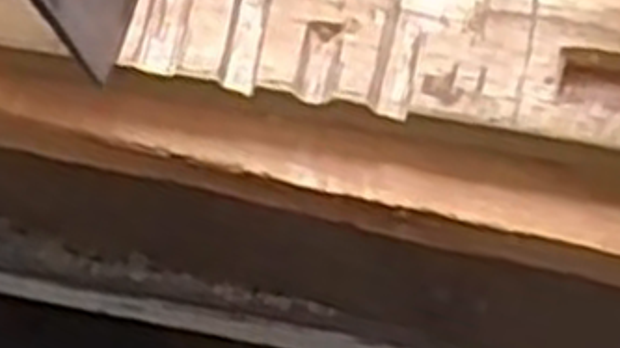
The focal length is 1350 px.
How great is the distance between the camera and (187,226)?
0.398 meters

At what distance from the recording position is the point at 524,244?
0.263 metres

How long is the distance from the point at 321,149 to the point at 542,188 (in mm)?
44

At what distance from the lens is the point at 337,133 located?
263 mm

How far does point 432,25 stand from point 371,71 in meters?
0.016

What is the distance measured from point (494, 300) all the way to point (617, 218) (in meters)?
0.097

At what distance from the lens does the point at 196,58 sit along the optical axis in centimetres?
25.3

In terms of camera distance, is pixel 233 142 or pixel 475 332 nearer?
pixel 233 142

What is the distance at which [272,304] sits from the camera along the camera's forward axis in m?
0.401

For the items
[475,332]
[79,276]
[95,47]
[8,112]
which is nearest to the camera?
[95,47]

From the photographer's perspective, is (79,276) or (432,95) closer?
(432,95)

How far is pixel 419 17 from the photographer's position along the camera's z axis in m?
0.255

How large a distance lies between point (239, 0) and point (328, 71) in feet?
0.073

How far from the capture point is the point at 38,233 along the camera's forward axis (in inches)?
16.18

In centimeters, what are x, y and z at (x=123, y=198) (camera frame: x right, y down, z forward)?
(-5.5, 0.7, 40.1)

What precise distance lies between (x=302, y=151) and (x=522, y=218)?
45 mm

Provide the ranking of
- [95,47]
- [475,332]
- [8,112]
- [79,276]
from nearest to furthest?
[95,47], [8,112], [475,332], [79,276]

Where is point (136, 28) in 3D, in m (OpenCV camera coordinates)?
(-0.032, -0.027, 0.254)

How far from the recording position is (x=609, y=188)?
260mm

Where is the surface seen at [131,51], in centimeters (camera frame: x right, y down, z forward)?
(-3.3, -2.3, 25.3)

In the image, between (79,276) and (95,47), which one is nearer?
(95,47)

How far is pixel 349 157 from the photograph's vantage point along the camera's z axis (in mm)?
264
